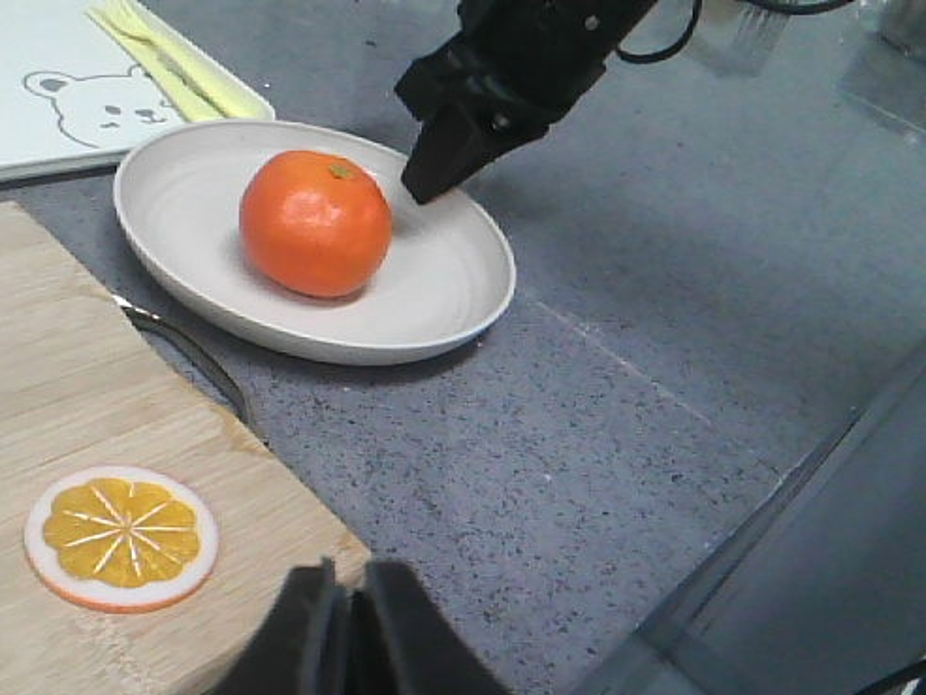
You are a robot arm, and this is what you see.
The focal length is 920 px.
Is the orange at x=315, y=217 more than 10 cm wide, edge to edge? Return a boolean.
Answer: False
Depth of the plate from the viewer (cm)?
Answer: Around 46.9 cm.
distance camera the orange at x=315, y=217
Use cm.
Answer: Maybe 40.3 cm.
